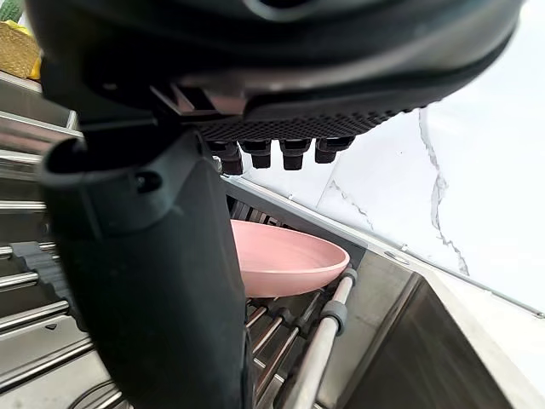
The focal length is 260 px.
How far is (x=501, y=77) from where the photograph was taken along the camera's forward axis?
0.378 meters

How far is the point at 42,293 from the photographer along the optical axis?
0.494ft

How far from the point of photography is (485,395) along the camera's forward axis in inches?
4.06

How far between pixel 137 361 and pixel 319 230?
0.265 meters

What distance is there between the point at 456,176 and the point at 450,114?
0.098 m

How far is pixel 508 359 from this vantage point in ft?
0.418

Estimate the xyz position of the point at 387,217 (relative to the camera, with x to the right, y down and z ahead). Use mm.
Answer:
(185, 16, 430)

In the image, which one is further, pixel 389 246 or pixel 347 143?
pixel 389 246

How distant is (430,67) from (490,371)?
0.132 metres

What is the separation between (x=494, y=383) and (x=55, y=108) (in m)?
0.742

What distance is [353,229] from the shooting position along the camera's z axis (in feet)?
1.449

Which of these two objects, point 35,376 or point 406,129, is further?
point 406,129

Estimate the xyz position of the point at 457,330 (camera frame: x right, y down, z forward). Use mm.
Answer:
(108, 73, 154)

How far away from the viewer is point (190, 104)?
0.173ft

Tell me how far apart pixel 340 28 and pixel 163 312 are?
0.192ft

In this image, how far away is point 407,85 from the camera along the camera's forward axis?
0.170 feet

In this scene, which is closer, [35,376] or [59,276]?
[35,376]

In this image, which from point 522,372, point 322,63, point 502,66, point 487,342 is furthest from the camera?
point 502,66

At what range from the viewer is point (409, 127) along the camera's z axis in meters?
0.422

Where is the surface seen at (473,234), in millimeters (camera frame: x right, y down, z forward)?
(296, 40, 388)

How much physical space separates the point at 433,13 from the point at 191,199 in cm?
5.4

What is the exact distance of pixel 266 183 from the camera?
51.3cm

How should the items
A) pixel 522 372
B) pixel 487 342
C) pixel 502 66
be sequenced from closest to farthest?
pixel 522 372, pixel 487 342, pixel 502 66
